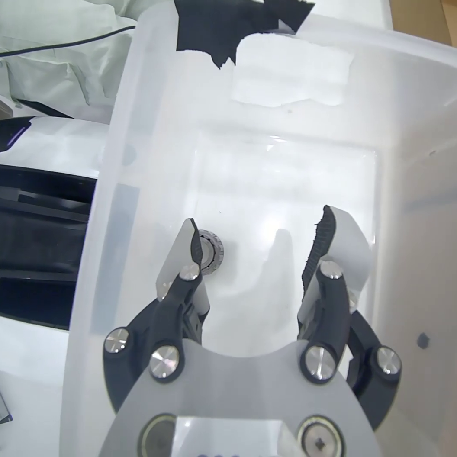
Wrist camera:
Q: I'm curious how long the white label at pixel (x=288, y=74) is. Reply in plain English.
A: I'd say 2.7 inches.
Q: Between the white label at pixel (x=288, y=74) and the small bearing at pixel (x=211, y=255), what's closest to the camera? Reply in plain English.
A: Pretty sure it's the white label.
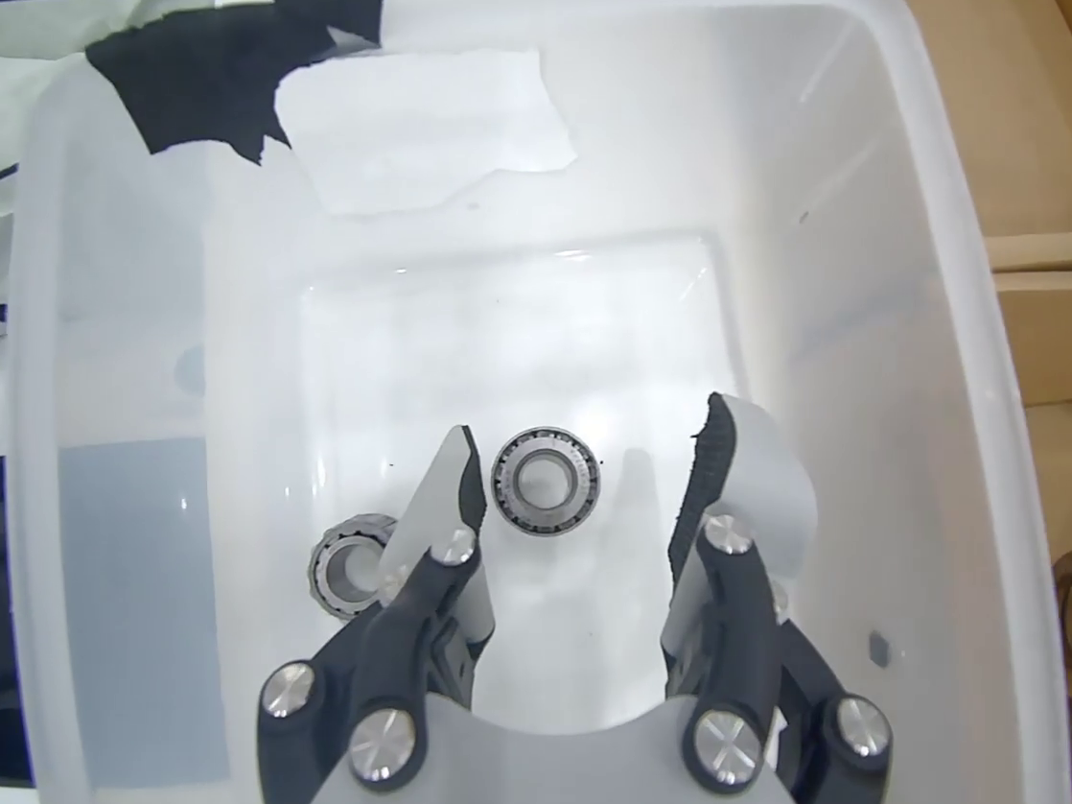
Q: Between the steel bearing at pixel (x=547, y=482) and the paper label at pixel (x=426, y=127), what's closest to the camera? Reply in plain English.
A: Pretty sure it's the paper label.
